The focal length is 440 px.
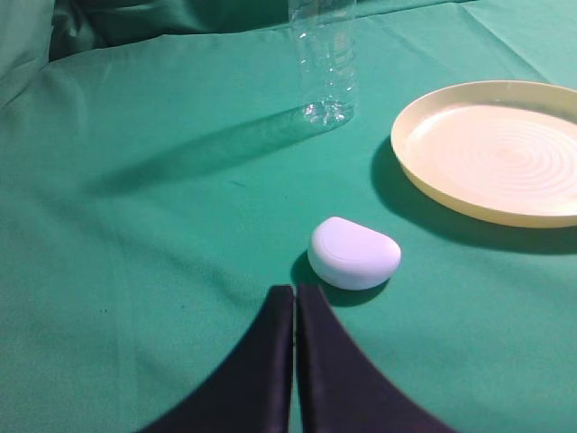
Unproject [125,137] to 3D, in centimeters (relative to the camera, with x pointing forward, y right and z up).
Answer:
(48.4, -17.7, 7.0)

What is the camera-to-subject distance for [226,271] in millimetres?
316

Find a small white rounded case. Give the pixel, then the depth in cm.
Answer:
(352,253), 27.1 cm

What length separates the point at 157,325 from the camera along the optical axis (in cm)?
29.4

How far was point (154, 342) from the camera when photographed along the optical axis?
11.20 inches

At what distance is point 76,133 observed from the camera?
50.6cm

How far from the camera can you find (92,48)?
690 millimetres

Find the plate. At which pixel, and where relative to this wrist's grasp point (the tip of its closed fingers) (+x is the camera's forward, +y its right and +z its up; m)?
[497,152], offset (0.240, 0.166, 0.071)

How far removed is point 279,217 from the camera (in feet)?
1.150

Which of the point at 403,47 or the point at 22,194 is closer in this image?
the point at 22,194

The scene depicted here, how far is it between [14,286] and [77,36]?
0.472 m

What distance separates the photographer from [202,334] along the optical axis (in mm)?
282

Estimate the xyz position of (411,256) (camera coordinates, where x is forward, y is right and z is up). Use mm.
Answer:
(299, 83, -37)

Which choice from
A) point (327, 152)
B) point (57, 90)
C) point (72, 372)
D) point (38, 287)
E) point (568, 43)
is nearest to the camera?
point (72, 372)

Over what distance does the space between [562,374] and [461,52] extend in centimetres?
38.4

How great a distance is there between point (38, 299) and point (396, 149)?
0.297 metres

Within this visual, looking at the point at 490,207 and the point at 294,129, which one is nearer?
the point at 490,207

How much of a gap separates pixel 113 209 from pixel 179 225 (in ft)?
0.240

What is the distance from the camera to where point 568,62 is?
452mm
